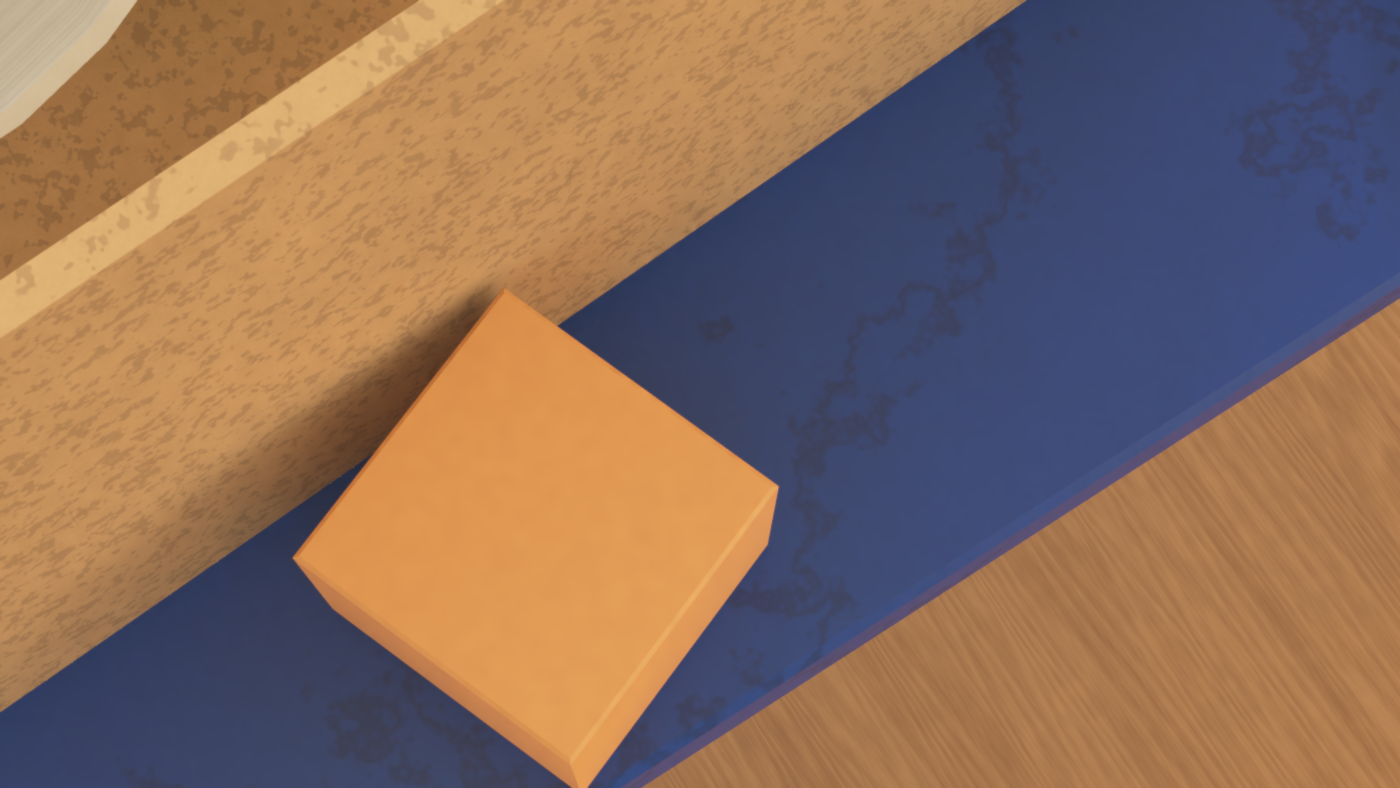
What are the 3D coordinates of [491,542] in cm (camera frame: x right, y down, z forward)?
(-3.5, 2.5, 46.0)

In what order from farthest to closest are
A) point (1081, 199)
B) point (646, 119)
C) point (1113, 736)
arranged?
point (1113, 736) → point (1081, 199) → point (646, 119)

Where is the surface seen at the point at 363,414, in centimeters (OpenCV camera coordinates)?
(-6.0, 0.4, 49.4)

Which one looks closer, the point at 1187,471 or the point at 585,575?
the point at 585,575

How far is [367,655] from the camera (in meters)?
0.51

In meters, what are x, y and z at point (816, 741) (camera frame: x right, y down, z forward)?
(0.048, 0.143, 1.144)

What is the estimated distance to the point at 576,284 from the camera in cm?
51.1

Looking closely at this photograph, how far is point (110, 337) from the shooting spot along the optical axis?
37.7 centimetres

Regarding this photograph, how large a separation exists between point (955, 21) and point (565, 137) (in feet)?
0.39

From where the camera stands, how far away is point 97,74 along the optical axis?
53.5 centimetres

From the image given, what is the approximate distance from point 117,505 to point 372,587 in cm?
4.4

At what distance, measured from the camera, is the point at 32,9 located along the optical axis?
1.387 ft

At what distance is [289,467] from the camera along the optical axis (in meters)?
0.49

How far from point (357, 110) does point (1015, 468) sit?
197mm

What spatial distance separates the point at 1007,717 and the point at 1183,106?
2.092ft

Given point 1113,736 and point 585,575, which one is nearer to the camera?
point 585,575

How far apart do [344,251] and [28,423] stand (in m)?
0.05

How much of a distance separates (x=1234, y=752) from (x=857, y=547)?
0.67m

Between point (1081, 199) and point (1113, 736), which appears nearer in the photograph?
point (1081, 199)

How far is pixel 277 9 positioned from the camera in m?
0.54

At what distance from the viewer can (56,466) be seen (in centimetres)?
40.9

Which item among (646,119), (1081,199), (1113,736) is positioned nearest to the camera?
(646,119)

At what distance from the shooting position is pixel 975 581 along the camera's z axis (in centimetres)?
116.0
